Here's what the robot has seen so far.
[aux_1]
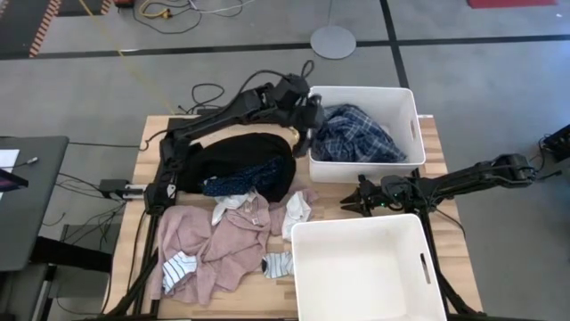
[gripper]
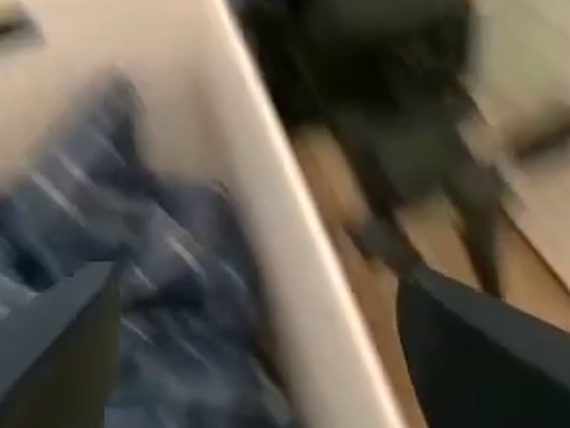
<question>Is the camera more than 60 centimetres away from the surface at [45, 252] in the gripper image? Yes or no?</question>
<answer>No</answer>
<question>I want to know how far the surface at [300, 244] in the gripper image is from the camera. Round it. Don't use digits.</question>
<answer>Twenty-four centimetres</answer>
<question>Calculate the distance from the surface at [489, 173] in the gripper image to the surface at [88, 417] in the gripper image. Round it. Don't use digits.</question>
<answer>Thirty centimetres</answer>
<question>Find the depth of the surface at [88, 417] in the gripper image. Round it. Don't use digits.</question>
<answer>Eight centimetres</answer>
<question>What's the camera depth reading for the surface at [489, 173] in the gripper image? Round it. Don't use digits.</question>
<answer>Thirty-four centimetres</answer>
